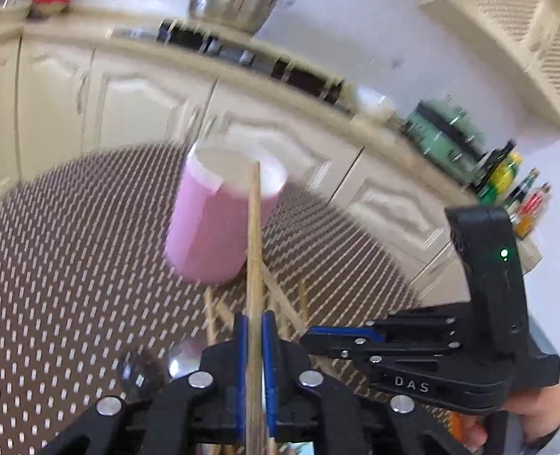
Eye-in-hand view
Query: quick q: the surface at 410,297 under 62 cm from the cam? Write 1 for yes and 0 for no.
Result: 1
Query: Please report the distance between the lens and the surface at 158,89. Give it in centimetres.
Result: 69.4 cm
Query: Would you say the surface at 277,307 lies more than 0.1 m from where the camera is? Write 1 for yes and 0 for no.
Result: 1
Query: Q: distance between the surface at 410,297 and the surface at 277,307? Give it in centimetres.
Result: 23.1 cm
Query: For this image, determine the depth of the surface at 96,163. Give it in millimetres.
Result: 323 mm
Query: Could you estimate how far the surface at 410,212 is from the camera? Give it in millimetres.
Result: 800 mm
